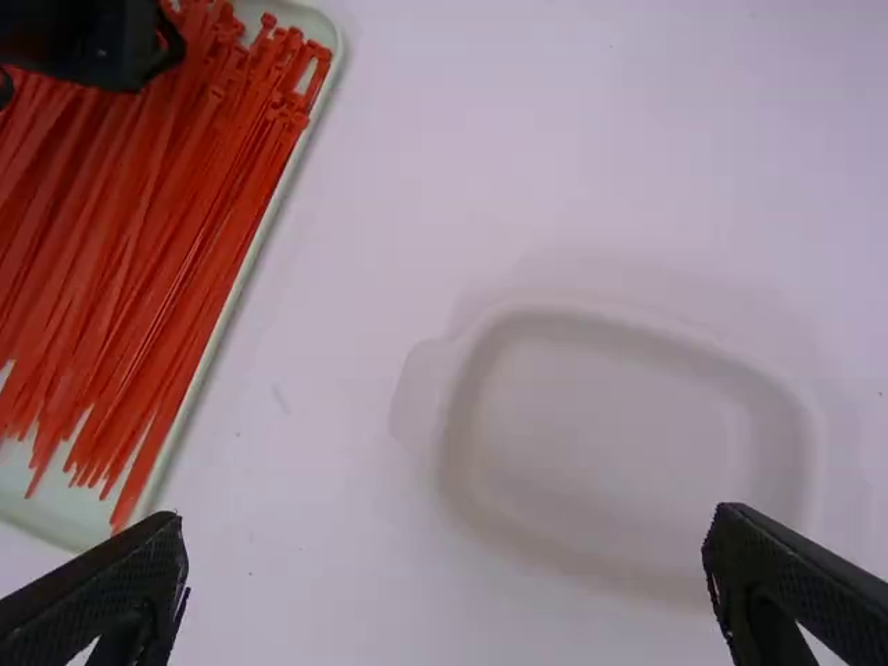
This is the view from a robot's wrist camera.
The axial distance from the jaws to the white plastic container near (625,444) is 0.18 m.
The lateral offset of the white plastic container near (625,444) from the gripper fingertips is 0.10 m to the right.
